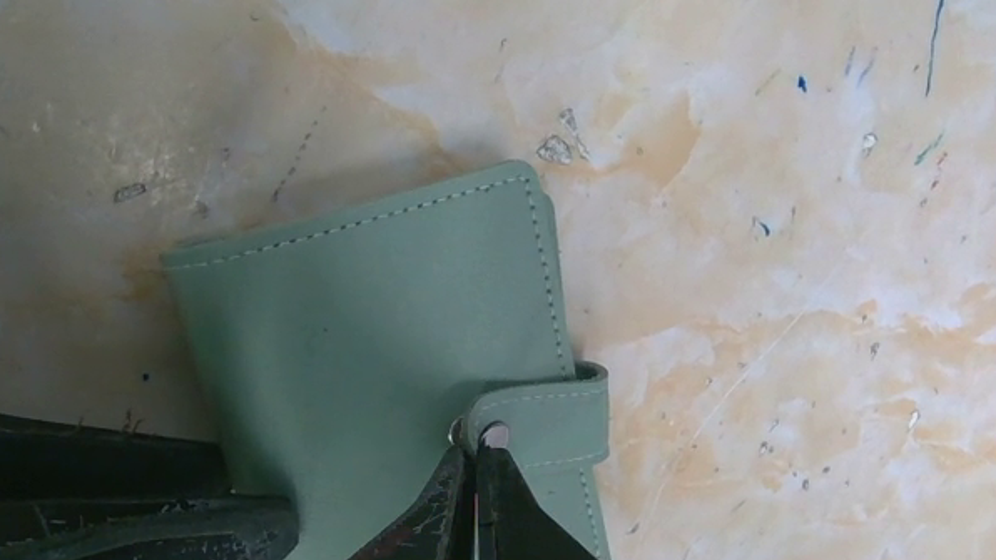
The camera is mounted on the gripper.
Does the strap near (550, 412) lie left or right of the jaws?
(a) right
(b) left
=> a
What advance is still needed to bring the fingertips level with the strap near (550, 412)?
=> 1.5cm
